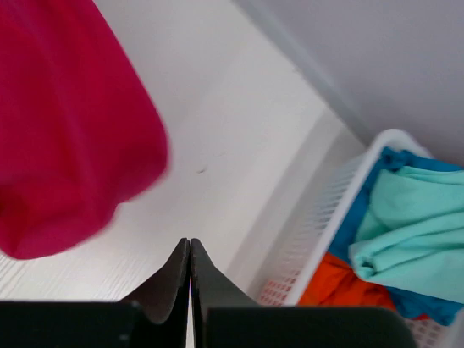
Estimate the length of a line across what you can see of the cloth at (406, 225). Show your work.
True span ≈ 14.7 cm
Endpoints: (406, 167), (406, 290)
Span in the image = 290 - 167 = 123 px
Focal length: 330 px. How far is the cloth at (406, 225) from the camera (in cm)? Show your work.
Distance = focal length × true span / span in the image = 330 × 14.7 / 123 = 39.4 cm
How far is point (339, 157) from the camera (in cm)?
47.1
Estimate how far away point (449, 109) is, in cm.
41.0
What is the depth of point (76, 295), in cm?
36.1
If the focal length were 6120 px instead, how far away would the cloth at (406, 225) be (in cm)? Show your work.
Distance = focal length × true span / span in the image = 6120 × 14.7 / 123 = 731.4 cm
